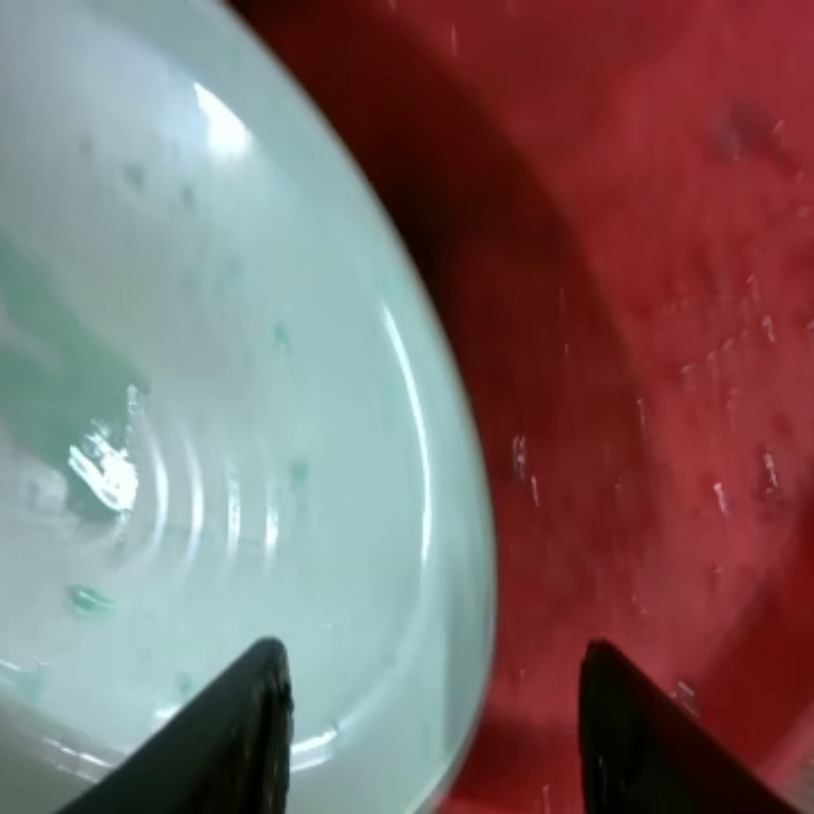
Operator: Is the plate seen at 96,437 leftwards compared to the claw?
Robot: yes
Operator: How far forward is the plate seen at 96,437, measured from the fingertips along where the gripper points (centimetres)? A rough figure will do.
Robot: Roughly 4 centimetres.
